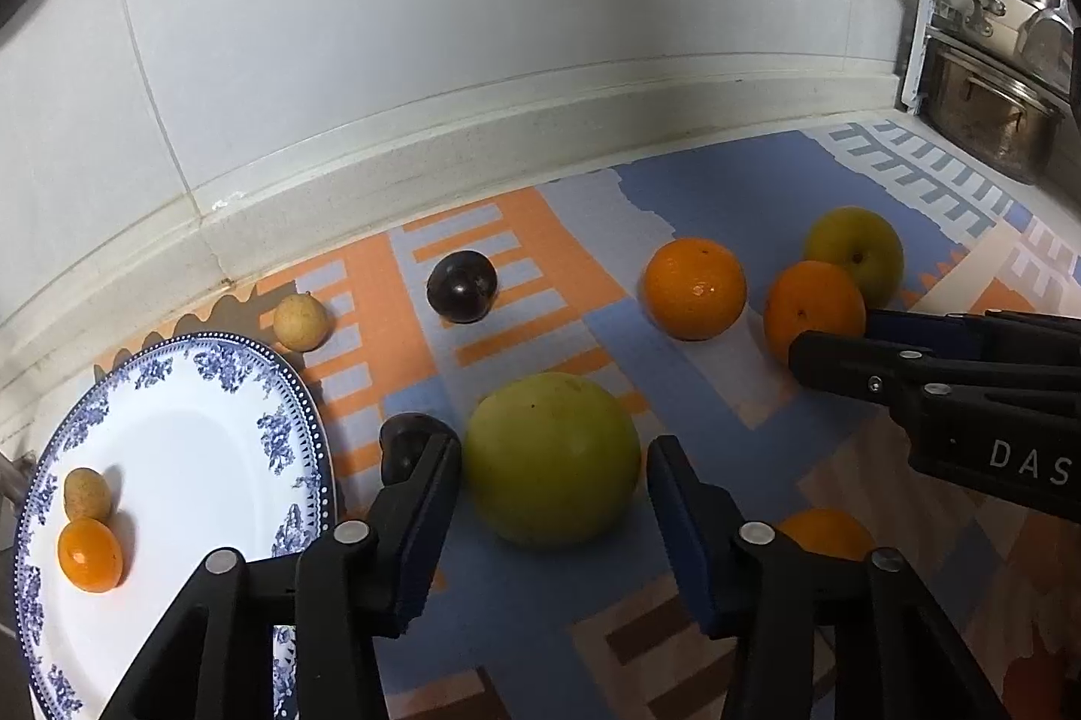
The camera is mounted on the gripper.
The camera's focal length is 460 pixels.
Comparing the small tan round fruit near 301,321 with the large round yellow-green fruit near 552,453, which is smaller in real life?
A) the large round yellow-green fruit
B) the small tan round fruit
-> B
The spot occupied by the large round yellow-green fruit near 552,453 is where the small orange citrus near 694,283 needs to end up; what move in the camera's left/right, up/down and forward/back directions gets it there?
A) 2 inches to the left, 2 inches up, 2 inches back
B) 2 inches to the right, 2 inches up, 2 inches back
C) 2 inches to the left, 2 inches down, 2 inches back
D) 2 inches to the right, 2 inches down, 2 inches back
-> C
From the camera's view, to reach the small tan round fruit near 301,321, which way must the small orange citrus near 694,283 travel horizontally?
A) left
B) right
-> A
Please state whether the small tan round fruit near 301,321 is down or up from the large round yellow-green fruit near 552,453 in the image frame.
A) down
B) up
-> B
